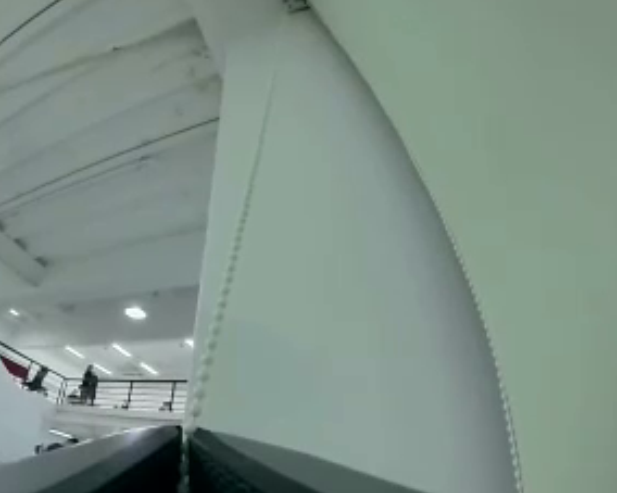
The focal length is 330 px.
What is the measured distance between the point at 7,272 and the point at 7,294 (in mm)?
201

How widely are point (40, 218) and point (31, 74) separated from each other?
0.949m

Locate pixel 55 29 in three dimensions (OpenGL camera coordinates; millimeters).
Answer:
(-861, 865, -866)

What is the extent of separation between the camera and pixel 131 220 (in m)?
1.660

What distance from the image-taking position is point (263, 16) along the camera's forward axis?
2.712 feet

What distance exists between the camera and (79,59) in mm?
981

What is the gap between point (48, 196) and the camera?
1.424m

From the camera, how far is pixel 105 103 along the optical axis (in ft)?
3.750

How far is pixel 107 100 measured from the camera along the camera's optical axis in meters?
1.139

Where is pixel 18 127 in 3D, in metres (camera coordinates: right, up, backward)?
(-1.292, 0.617, -1.093)

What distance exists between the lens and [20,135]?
1.127 meters

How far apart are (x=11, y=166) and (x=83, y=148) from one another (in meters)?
0.474

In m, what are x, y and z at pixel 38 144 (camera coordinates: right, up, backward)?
(-1.248, 0.541, -1.187)

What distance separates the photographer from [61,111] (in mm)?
1112

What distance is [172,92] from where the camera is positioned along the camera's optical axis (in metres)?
1.187
